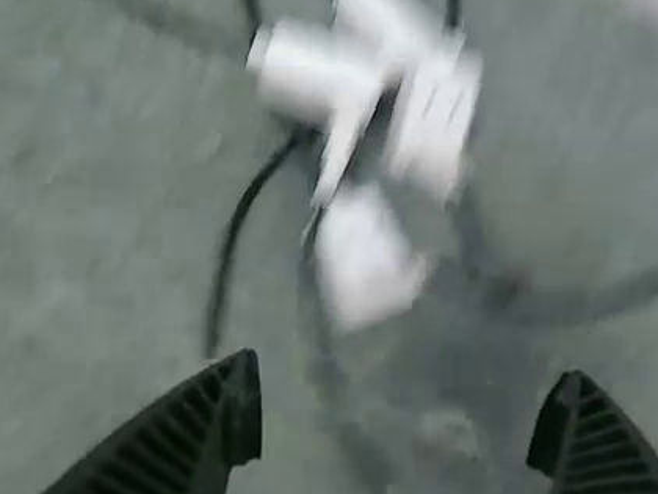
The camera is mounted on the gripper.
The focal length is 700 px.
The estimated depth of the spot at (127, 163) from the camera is 28 centimetres.
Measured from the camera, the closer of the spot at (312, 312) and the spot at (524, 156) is the spot at (312, 312).
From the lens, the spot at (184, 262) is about 28 centimetres away.
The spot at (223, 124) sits 30 centimetres from the camera.
